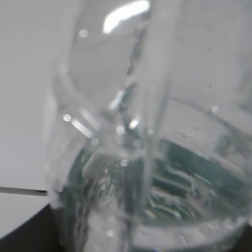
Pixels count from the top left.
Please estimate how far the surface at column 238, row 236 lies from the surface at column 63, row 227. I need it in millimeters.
~51 mm
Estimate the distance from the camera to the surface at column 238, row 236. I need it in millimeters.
Approximately 74 mm.
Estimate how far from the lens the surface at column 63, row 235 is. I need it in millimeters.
It's 79 mm away.
